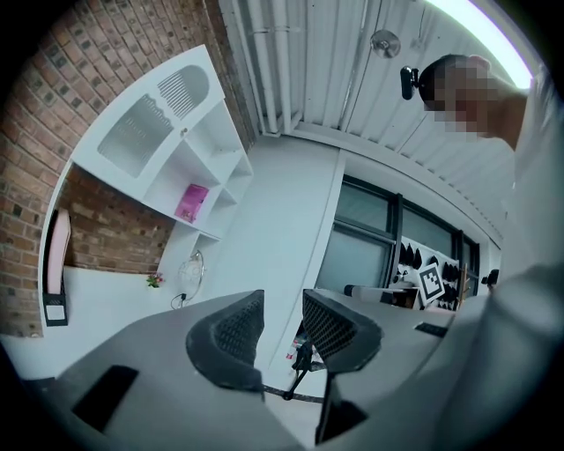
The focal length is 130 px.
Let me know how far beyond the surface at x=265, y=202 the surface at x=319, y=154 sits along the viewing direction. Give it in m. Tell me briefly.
By about 0.20 metres.
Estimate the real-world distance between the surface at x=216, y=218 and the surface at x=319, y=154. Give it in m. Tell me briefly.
Close to 1.35 metres.
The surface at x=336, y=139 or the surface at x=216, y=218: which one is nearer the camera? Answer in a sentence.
The surface at x=216, y=218 is nearer.
